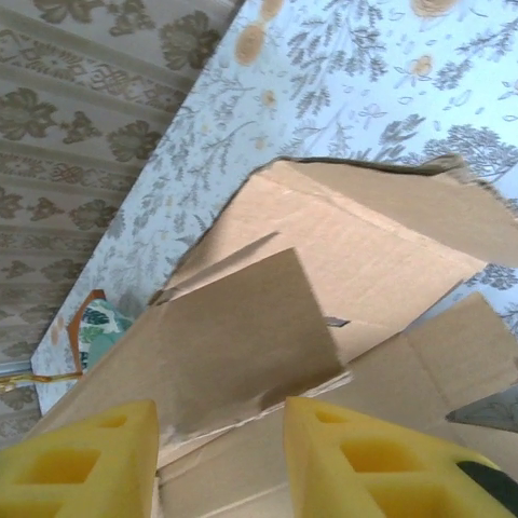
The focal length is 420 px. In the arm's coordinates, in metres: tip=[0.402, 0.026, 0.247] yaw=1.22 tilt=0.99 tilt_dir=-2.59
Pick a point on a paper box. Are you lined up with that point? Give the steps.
Paper box: at (458, 358)
Spot straight below the gripper: (489, 350)
Gap right in the image ≈ -0.015 m
Gap up in the image ≈ -0.005 m
Image right, in the arm's axes = (cos(yaw), sin(yaw)) = (cos(1.22), sin(1.22)) = (0.344, 0.939)
Image up, in the arm's axes = (-sin(yaw), cos(yaw)) = (-0.939, 0.344)
Move = gap right × image right + gap up × image up = -0.015 × (0.344, 0.939) + (-0.005) × (-0.939, 0.344) = (0.000, -0.016) m
Target = tip + move = (0.402, 0.026) + (0.000, -0.016) = (0.402, 0.010) m
Distance to move = √(0.000² + (-0.016)²) = 0.016 m
Lined up (within 0.02 m)? 0.016 < 0.02, so yes
